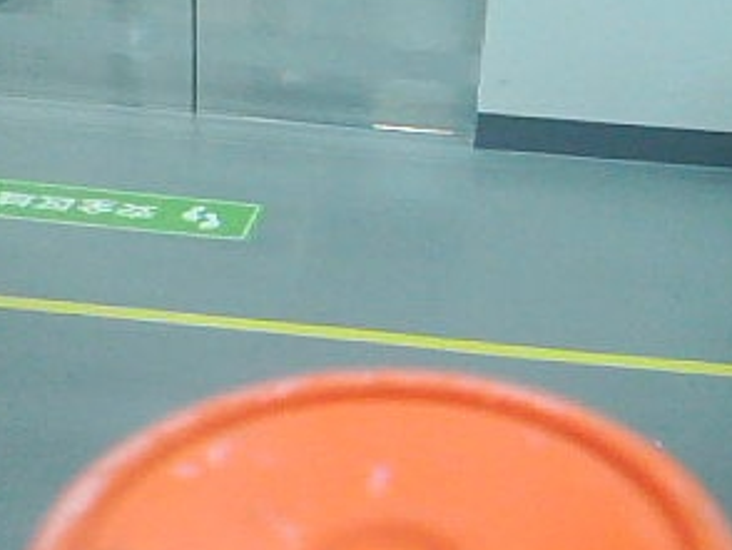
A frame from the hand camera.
Q: Of the two, pixel (x=422, y=312) and pixel (x=46, y=531), which one is farther back?
A: pixel (x=422, y=312)
Q: Give the depth of pixel (x=21, y=367) relative to the camera.
A: approximately 2.42 metres
Q: What depth would a depth sensor at the camera report for pixel (x=593, y=65)?
A: approximately 3.99 metres
Q: Given pixel (x=581, y=16) and pixel (x=641, y=449), return the one farther from the camera.
A: pixel (x=581, y=16)
Q: Work out how far pixel (x=561, y=329) is from the camera's viewpoint.
A: approximately 2.76 metres
